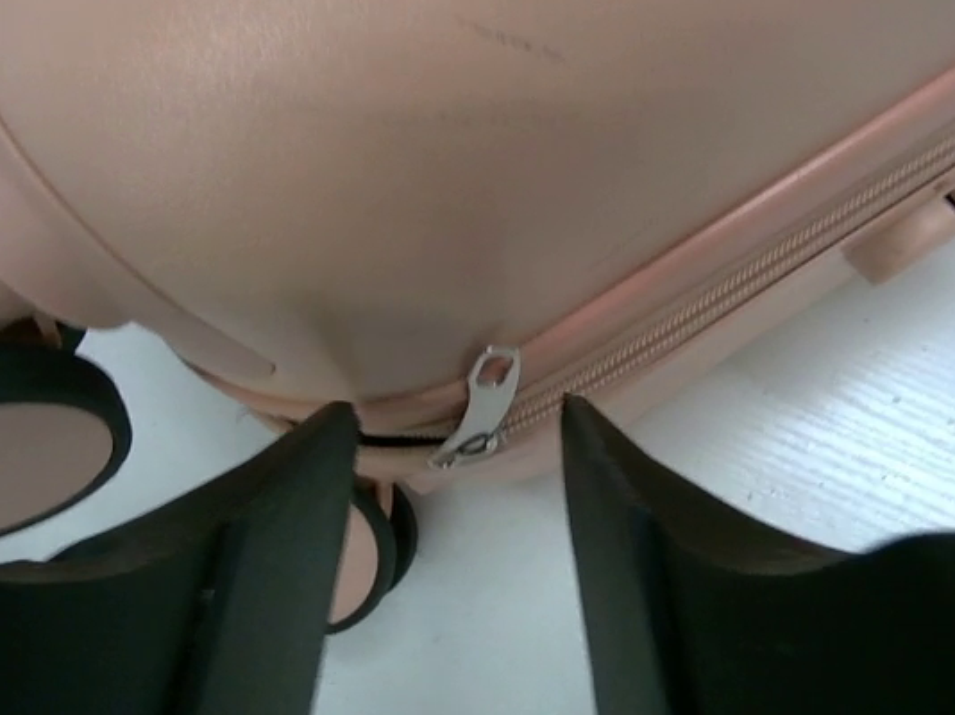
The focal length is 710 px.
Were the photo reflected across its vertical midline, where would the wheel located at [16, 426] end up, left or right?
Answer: right
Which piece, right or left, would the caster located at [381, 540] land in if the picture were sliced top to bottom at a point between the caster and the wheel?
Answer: right
